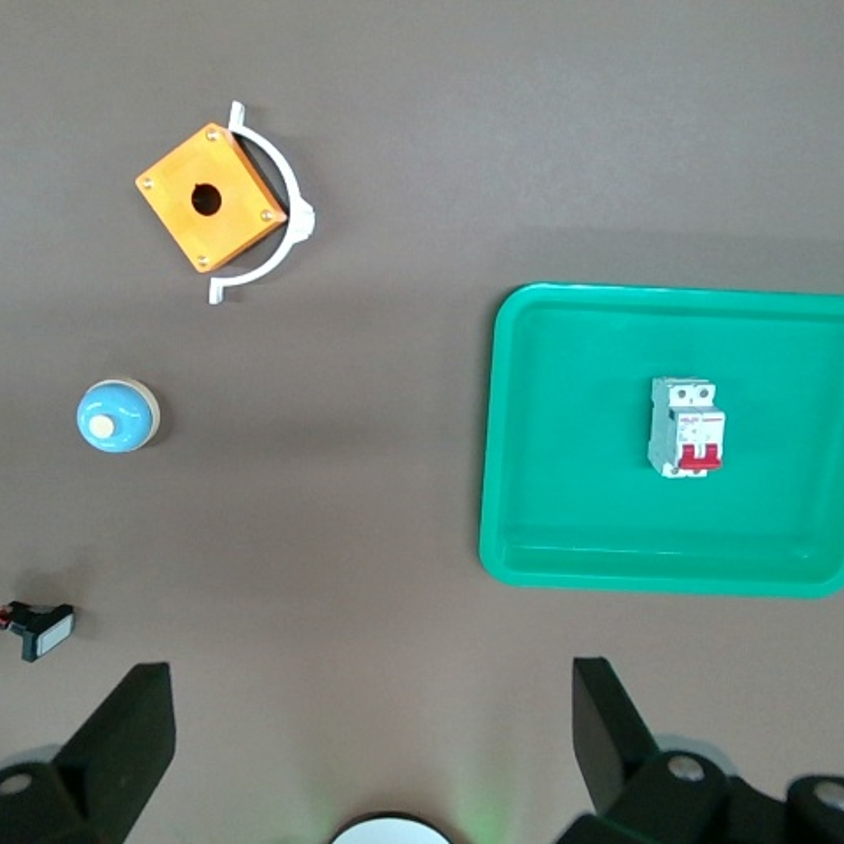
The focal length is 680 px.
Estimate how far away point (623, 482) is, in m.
0.599
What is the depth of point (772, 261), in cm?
54.3
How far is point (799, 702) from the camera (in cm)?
66.1
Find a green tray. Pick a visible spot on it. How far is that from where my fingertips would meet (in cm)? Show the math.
Where the fingertips would meet: pixel (372, 672), depth ≈ 16.4 cm
Green tray: pixel (809, 370), depth ≈ 56.7 cm
Forward = object depth - fingertip depth = 56.7 - 16.4 = 40.3 cm
Right of the fingertips ≈ 34.0 cm
Down from the fingertips ≈ -10.6 cm
Distance = sqrt(forward^2 + right^2 + down^2) = sqrt(40.3^2 + 34.0^2 + (-10.6)^2) = 53.8 cm
